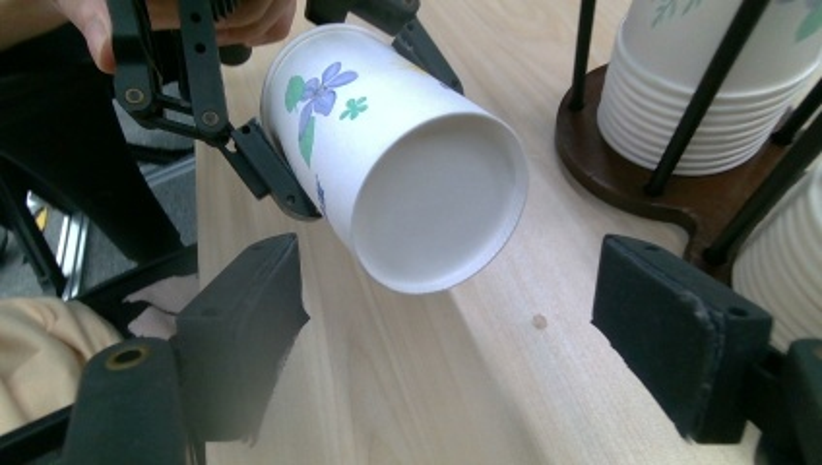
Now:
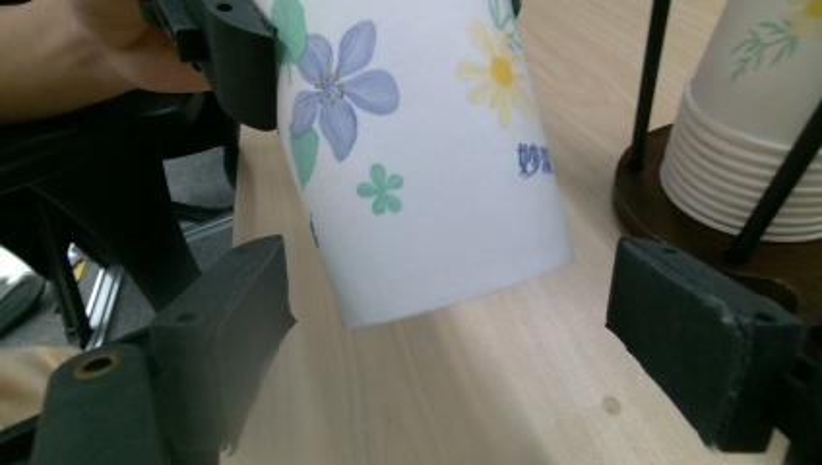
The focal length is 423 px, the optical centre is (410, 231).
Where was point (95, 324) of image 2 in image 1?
[68, 272]
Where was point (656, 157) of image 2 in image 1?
[594, 95]
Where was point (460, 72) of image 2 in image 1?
moved
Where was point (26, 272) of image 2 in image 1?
out of view
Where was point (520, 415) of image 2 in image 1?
[463, 334]
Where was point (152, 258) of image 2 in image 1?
[117, 207]
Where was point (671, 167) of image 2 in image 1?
[605, 106]
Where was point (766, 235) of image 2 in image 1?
[676, 169]
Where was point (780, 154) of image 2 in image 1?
[687, 96]
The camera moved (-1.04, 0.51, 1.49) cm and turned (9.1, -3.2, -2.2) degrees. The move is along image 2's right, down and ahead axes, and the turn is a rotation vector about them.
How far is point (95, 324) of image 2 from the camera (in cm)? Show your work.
Match in image 1: (68, 272)
Lens distortion: small
With the camera's turn undone = (68, 272) rotated by (-9.1, 3.2, 2.2) degrees = (95, 325)
Parallax in y = 325 - 324 = 1 px, too small to triangulate
Estimated depth ≈ 117.5 cm
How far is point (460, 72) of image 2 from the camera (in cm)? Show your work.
Match in image 1: it moved, so can't triangulate
Estimated depth ≈ 9.1 cm
